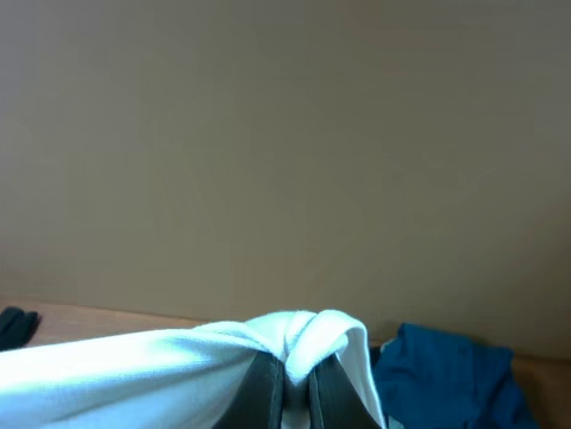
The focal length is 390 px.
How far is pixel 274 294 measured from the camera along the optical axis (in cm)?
76.7

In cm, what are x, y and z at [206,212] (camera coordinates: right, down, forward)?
(-13.4, -0.3, 66.3)

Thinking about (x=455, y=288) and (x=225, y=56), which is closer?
(x=225, y=56)

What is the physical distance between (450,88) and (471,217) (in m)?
0.205

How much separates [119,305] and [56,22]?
0.613 meters

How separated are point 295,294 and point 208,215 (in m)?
0.234

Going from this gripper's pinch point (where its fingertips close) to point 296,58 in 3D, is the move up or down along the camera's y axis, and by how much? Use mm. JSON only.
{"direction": "up", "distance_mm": 223}

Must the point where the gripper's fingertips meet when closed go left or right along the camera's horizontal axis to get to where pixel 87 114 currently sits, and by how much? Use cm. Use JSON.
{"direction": "left", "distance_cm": 29.9}

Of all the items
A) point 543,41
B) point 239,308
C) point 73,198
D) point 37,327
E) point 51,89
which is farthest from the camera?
point 37,327

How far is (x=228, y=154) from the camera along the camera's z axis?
0.578 meters

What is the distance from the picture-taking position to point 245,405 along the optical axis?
0.201ft

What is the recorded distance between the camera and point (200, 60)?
49.2 centimetres

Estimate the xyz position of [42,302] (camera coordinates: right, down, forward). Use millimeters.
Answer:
(-589, 212, 955)

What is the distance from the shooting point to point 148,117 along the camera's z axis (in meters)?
0.566

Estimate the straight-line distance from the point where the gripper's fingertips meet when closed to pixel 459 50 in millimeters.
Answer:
437

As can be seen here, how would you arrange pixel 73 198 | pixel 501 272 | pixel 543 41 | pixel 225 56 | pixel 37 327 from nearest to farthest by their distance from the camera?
pixel 543 41, pixel 225 56, pixel 501 272, pixel 73 198, pixel 37 327

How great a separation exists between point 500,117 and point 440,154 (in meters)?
0.083

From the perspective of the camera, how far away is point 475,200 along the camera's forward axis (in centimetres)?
54.1

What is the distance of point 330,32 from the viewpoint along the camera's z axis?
43.8 cm

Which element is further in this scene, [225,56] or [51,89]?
[51,89]

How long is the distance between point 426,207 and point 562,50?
251mm

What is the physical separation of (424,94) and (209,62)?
0.270 m

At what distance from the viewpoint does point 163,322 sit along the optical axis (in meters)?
0.891

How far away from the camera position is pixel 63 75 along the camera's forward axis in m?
0.551

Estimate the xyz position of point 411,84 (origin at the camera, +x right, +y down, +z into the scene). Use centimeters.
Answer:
(15.1, -15.7, 45.6)

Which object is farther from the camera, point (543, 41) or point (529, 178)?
point (529, 178)

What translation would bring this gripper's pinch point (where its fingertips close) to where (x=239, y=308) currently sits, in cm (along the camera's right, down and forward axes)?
(-10.0, 16.2, 72.3)
